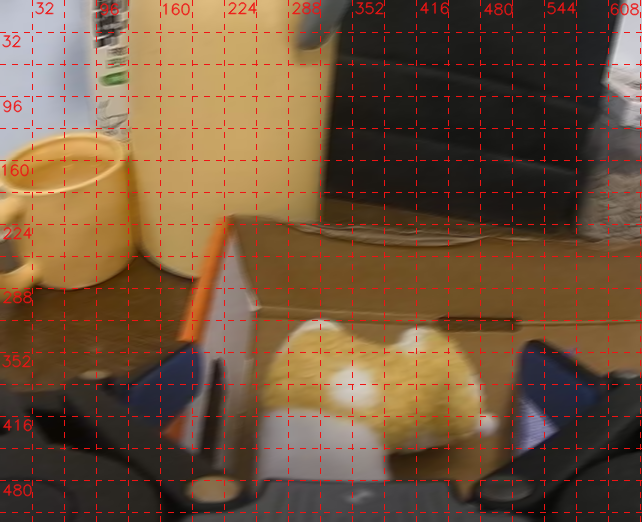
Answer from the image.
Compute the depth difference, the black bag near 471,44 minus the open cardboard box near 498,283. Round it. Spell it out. Six centimetres.
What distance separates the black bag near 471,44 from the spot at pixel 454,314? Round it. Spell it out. Twenty-two centimetres.
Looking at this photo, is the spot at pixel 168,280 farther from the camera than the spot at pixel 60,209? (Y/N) Y.
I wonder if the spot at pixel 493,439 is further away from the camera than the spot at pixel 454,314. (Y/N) N.
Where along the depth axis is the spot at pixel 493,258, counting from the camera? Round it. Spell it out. Twenty-eight centimetres.
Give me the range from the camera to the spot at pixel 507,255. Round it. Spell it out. Twenty-eight centimetres.
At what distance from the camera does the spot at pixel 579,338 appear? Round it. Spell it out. Thirty-one centimetres.
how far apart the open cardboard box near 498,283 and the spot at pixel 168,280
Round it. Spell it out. Twenty-two centimetres.
